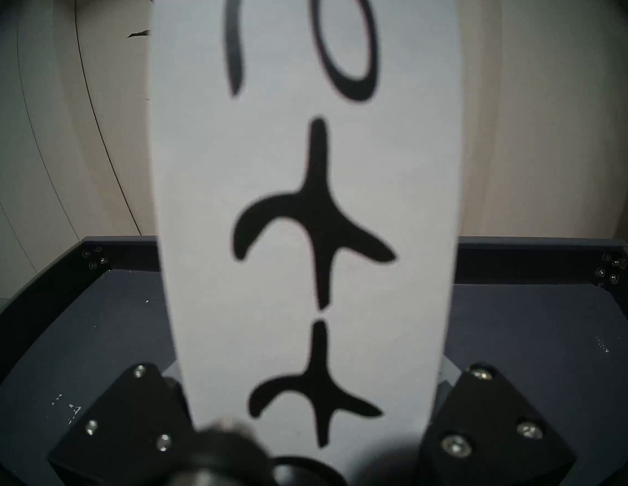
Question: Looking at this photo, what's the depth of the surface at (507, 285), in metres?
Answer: 0.246 m

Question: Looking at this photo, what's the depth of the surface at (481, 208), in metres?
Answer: 1.115 m

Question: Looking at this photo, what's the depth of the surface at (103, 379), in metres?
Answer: 0.211 m

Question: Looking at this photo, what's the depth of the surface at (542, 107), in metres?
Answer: 0.844 m

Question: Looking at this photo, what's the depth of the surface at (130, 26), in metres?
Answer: 1.091 m

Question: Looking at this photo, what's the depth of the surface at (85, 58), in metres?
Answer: 1.207 m

